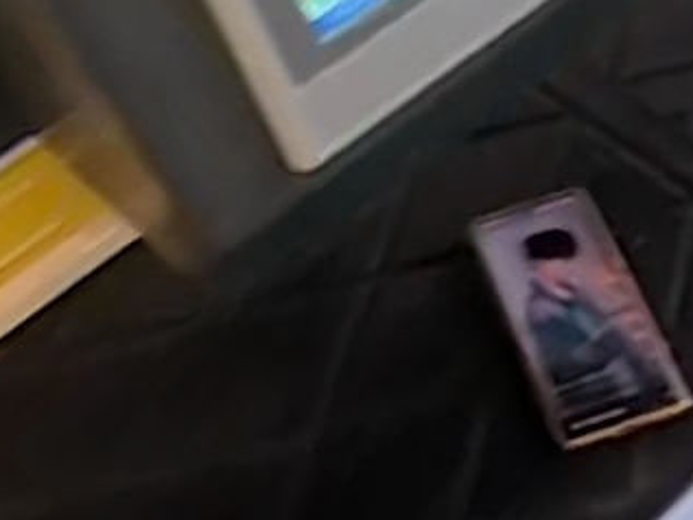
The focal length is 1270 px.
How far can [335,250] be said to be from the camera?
2.553ft

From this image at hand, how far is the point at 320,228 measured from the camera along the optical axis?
0.78 metres

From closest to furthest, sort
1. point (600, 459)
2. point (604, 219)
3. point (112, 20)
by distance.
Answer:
point (112, 20), point (600, 459), point (604, 219)

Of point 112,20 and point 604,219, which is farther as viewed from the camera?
point 604,219

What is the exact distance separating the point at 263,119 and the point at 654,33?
1.808 ft

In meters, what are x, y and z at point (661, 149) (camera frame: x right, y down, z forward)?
(0.202, -0.071, 0.805)

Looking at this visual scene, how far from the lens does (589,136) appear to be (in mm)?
813

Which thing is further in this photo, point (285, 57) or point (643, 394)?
point (643, 394)

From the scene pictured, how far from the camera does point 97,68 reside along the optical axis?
0.37 meters

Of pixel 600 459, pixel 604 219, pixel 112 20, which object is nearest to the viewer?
pixel 112 20

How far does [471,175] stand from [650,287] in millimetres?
141

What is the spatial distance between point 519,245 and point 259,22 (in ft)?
1.33

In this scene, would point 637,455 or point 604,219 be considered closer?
point 637,455

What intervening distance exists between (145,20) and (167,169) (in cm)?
4.4

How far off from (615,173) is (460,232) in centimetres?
10.9

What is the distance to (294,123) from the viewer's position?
1.290ft

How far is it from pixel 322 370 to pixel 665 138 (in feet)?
0.91

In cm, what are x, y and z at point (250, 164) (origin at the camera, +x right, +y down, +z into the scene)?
(-2.9, -2.9, 39.4)

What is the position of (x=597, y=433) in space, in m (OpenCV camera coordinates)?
(0.138, 0.095, 0.684)

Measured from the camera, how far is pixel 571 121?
32.18 inches

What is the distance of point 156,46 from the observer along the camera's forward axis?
375 mm

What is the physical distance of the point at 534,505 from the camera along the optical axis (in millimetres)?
670

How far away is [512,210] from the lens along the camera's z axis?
78.0cm
